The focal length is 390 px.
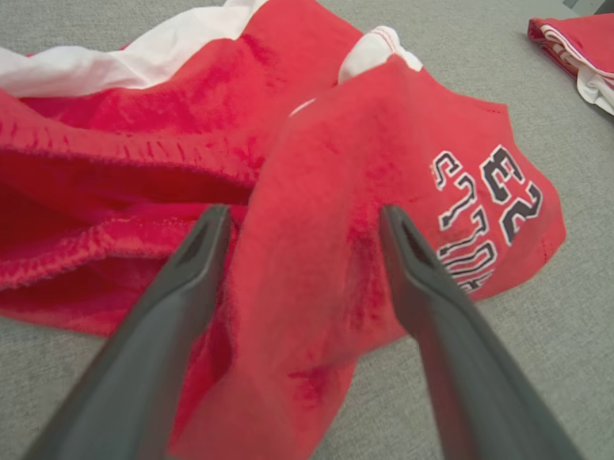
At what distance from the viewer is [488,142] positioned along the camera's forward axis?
148 millimetres

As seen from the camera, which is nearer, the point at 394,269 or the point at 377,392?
the point at 394,269

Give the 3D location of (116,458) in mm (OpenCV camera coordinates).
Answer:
(-27, 33, 56)

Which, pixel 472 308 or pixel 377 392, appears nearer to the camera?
pixel 472 308

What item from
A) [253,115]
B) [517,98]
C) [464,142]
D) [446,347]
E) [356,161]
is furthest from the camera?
[517,98]

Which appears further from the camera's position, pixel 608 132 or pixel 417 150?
pixel 608 132

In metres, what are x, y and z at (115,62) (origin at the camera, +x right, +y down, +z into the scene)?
(-0.084, -0.073, 0.158)

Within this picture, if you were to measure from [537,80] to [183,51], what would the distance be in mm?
300

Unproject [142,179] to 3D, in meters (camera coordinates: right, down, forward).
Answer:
(-0.053, -0.016, 0.121)

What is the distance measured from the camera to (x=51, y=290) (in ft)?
0.41

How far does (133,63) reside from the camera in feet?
0.55

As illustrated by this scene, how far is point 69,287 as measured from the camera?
126 mm

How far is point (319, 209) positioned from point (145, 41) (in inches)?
5.76

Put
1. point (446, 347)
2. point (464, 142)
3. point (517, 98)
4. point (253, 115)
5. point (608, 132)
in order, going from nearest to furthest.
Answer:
1. point (446, 347)
2. point (464, 142)
3. point (253, 115)
4. point (517, 98)
5. point (608, 132)

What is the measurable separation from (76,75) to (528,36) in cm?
40.7

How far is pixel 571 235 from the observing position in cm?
24.0

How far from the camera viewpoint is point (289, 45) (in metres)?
0.21

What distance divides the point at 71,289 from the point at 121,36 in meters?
0.15

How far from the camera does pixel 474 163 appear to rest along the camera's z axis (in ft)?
0.45

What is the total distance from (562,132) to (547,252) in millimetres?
162

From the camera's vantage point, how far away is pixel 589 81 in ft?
1.11

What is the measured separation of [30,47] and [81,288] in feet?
0.45

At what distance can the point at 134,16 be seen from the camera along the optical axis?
0.21 metres
